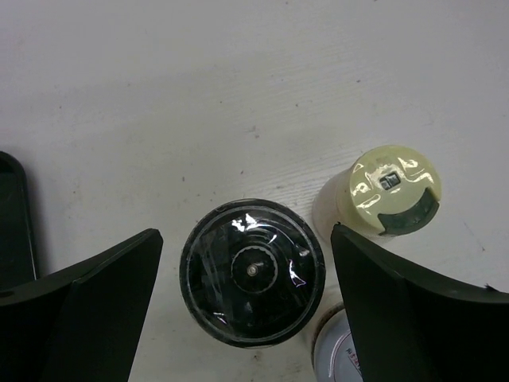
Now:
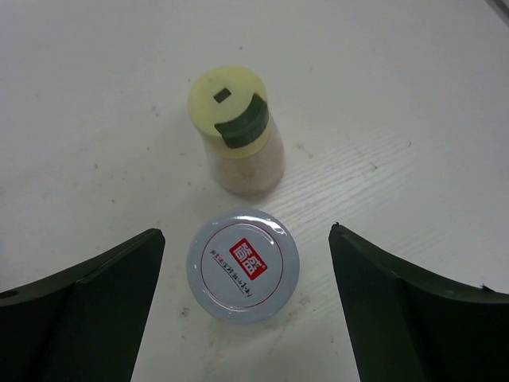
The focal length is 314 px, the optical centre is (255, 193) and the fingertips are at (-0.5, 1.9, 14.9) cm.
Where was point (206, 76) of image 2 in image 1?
[374, 152]
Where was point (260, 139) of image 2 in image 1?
[410, 233]
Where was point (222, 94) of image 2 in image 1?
[390, 179]
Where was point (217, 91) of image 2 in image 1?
[385, 174]
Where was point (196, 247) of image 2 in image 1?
[329, 341]
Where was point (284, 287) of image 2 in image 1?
out of view
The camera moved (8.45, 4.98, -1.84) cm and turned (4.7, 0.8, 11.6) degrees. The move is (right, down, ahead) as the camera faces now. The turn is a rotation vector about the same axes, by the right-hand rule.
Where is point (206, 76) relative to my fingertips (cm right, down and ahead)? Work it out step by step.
Match in image 1: (374, 152)
Lens distortion: small
Corrected for the turn = (374, 152) rotated by (-4.7, -0.8, -11.6) degrees = (360, 156)
Parallax in x = 360 − 206 = 154 px
Pixels from centre = 360 − 255 = 105 px
Depth = (focal length × move right − pixels from centre × move ahead) ÷ parallax = (314 × 8.45 − 105 × (-1.84)) ÷ 154 = (2653.3 − (-193.2)) ÷ 154 = 2846.5 ÷ 154 = 18.5 cm
Right of the camera = (x − centre x) × depth ÷ focal length = (206 − 255) × 18.5 ÷ 314 = -2.9 cm
Down from the camera = (y − centre y) × depth ÷ focal length = (76 − 193) × 18.5 ÷ 314 = -6.9 cm
From the fingertips = (right, down, depth) − fingertips = (-2.9, -6.9, 18.5) − (-0.5, 1.9, 14.9) = (-2.4, -8.8, 3.6) cm
If I closed now, would that point be between the fingertips? no
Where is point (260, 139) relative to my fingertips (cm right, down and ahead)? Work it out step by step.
Match in image 1: (410, 233)
Lens distortion: small
Corrected for the turn = (410, 233) rotated by (-4.7, -0.8, -11.6) degrees = (414, 227)
Parallax in x = 414 − 260 = 154 px
Pixels from centre = 414 − 255 = 159 px
Depth = (focal length × move right − pixels from centre × move ahead) ÷ parallax = (314 × 8.45 − 159 × (-1.84)) ÷ 154 = (2653.3 − (-292.56)) ÷ 154 = 2945.86 ÷ 154 = 19.1 cm
Right of the camera = (x − centre x) × depth ÷ focal length = (260 − 255) × 19.1 ÷ 314 = 0.3 cm
Down from the camera = (y − centre y) × depth ÷ focal length = (139 − 193) × 19.1 ÷ 314 = -3.3 cm
From the fingertips = (right, down, depth) − fingertips = (0.3, -3.3, 19.1) − (-0.5, 1.9, 14.9) = (0.8, -5.2, 4.2) cm
If I closed now, would that point be between the fingertips? no
